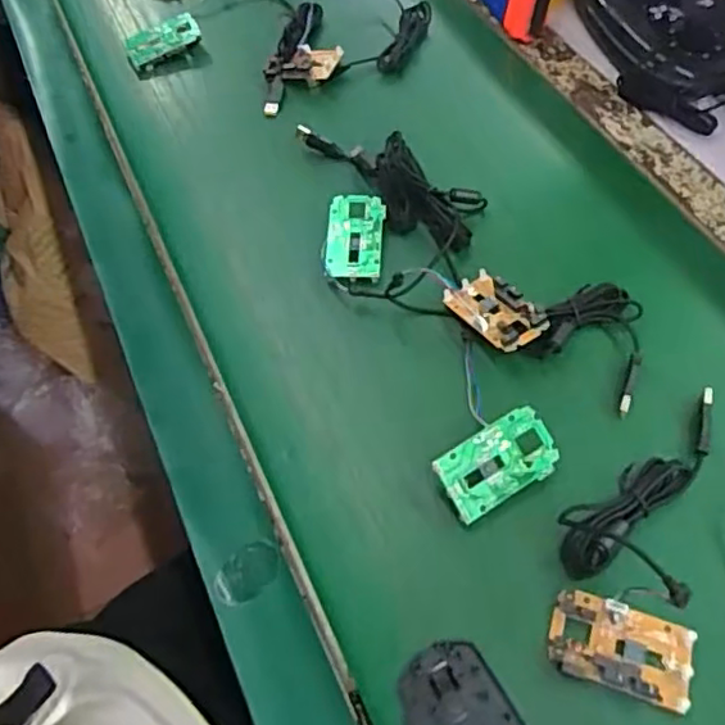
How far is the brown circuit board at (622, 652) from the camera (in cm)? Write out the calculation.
Endpoints: (548, 624), (694, 675)
Physical size ~ 8.8 cm
Apparent size = sqrt((694 - 548)**2 + (675 - 624)**2) = 155 px
Focal length ~ 730 px
Depth = focal length * physical size / apparent size = 730 * 8.8 / 155 = 41.4 cm
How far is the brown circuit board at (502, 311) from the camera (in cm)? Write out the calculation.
Endpoints: (461, 282), (534, 341)
Physical size ~ 7.0 cm
Apparent size = sqrt((534 - 461)**2 + (341 - 282)**2) = 94 px
Depth = focal length * physical size / apparent size = 730 * 7.0 / 94 = 54.4 cm
